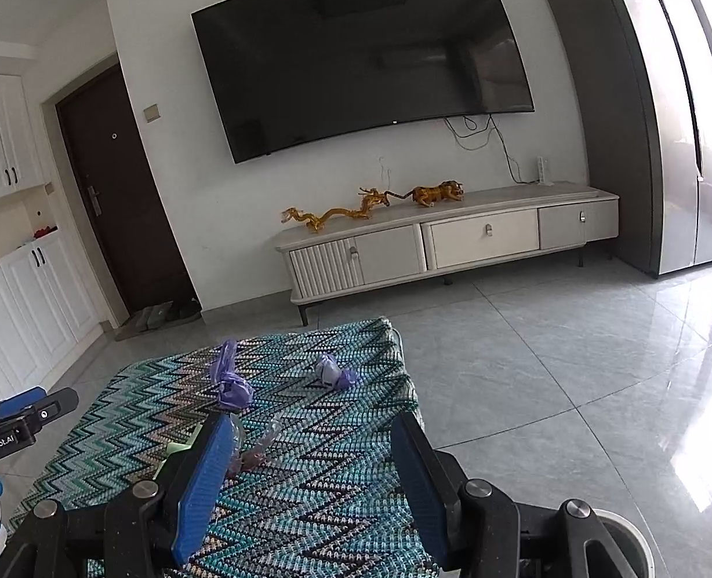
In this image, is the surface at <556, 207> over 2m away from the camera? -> no
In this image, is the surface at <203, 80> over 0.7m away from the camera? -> yes
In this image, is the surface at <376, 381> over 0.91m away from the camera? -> no
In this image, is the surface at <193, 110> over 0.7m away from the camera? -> yes
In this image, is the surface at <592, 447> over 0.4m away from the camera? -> yes
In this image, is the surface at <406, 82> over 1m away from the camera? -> yes
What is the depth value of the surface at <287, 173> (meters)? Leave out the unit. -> 1.68
